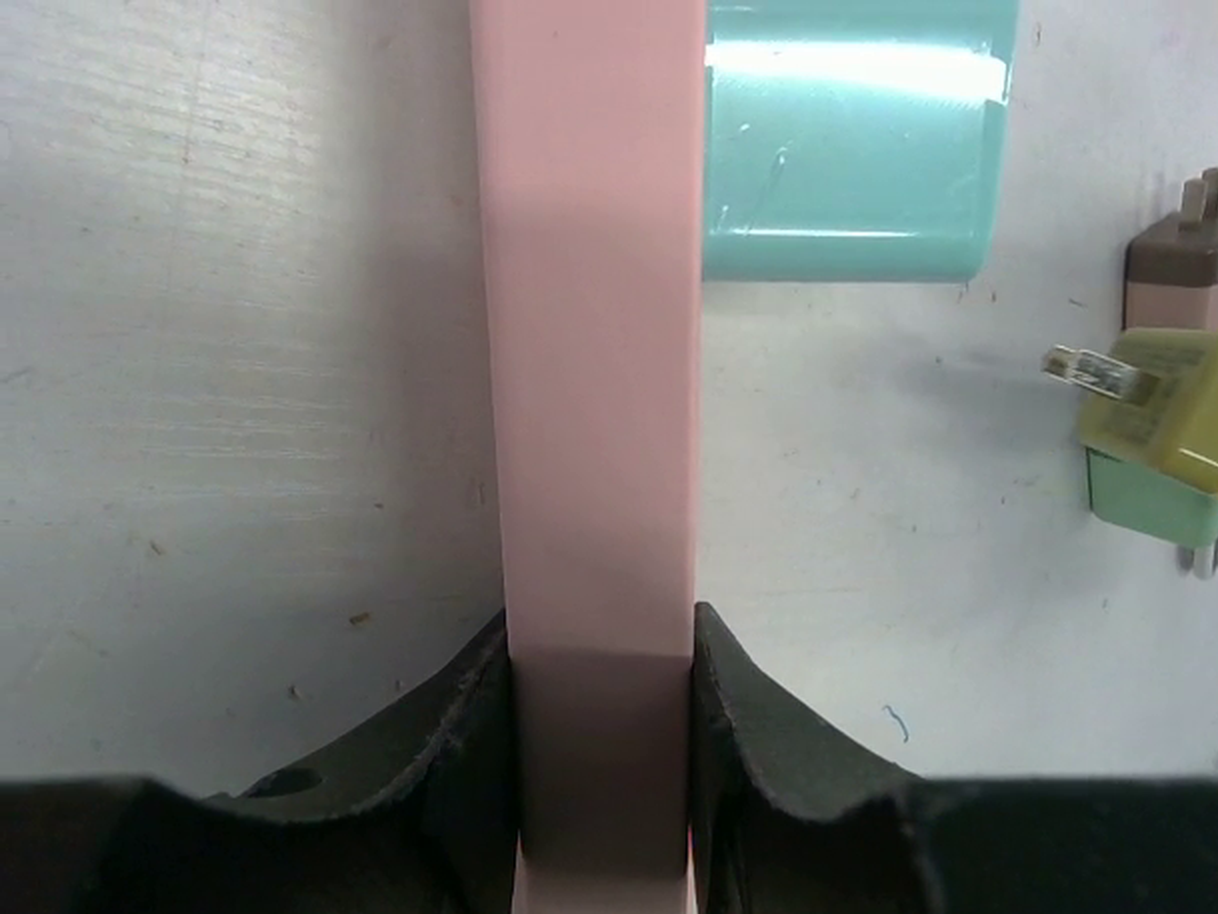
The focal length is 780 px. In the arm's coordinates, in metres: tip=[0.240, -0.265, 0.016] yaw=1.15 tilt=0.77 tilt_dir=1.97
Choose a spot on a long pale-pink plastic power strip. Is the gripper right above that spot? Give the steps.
Long pale-pink plastic power strip: pixel (589, 85)
Where the gripper would land: (578, 592)
Offset right in the picture ~ -0.021 m
Offset up in the picture ~ 0.085 m
Picture right, in the arm's axes = (cos(yaw), sin(yaw)) = (cos(1.15), sin(1.15)) = (0.408, 0.913)
Picture up, in the arm's axes = (-sin(yaw), cos(yaw)) = (-0.913, 0.408)
Move = offset right * picture right + offset up * picture up = -0.021 * (0.408, 0.913) + 0.085 * (-0.913, 0.408) = (-0.086, 0.016) m
Goal = tip + move = (0.240, -0.265) + (-0.086, 0.016) = (0.154, -0.249) m
Length of the move = sqrt((-0.086)**2 + 0.016**2) = 0.087 m
Lined up (within 0.02 m)? 0.087 >= 0.02, so no
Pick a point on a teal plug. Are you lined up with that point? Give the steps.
Teal plug: pixel (1135, 499)
Where the gripper would land: (578, 592)
Offset right in the picture ~ 0.206 m
Offset up in the picture ~ -0.013 m (as if seen from straight overhead; perspective puts the point's pixel above the landing spot)
Picture right, in the arm's axes = (cos(yaw), sin(yaw)) = (cos(1.15), sin(1.15)) = (0.408, 0.913)
Picture up, in the arm's axes = (-sin(yaw), cos(yaw)) = (-0.913, 0.408)
Move = offset right * picture right + offset up * picture up = 0.206 * (0.408, 0.913) + (-0.013) * (-0.913, 0.408) = (0.096, 0.183) m
Goal = tip + move = (0.240, -0.265) + (0.096, 0.183) = (0.336, -0.082) m
Length of the move = sqrt(0.096**2 + 0.183**2) = 0.207 m
Lined up (within 0.02 m)? 0.207 >= 0.02, so no
